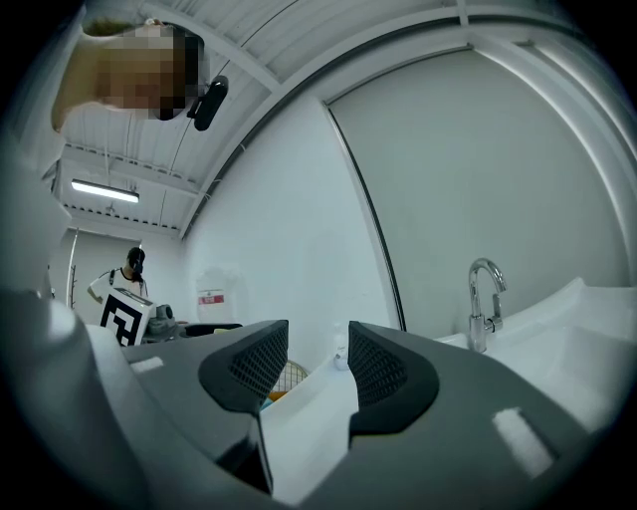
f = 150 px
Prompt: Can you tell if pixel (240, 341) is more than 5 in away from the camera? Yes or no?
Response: no

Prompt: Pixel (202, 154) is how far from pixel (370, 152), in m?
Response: It comes to 2.039 m.

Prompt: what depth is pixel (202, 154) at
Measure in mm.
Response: Pixel (202, 154) sits about 1436 mm away.

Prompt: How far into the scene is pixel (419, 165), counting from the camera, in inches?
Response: Its depth is about 22.5 in.

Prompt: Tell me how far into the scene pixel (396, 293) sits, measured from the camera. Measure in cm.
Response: Looks like 56.5 cm.

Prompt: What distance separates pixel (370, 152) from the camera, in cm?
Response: 71.9 cm or so.

